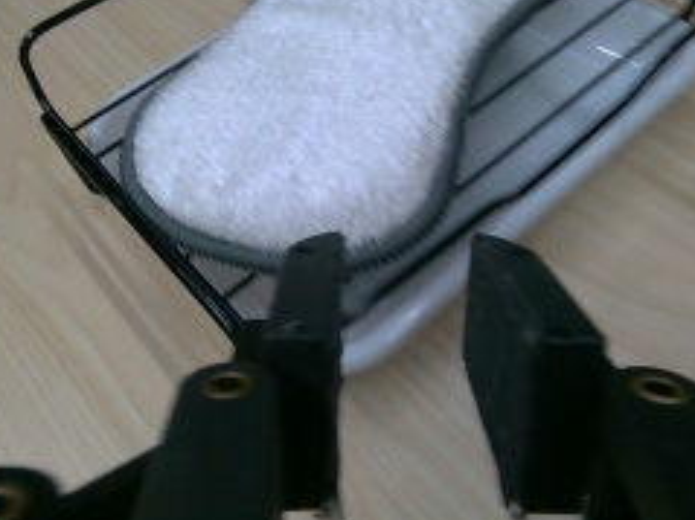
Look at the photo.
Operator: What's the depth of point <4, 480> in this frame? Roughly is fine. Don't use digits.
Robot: six centimetres
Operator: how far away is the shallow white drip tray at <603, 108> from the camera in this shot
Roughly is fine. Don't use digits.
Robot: twenty centimetres
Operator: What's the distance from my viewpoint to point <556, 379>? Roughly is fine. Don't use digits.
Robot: seven centimetres
